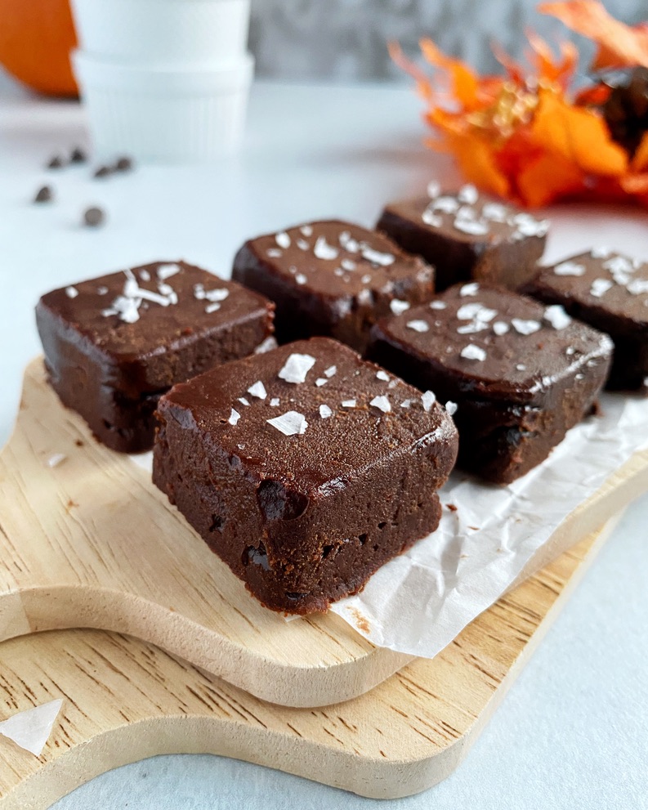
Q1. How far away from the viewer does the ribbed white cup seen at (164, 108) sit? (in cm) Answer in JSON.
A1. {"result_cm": 59.5}

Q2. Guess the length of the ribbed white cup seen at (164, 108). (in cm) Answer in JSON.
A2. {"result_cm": 7.7}

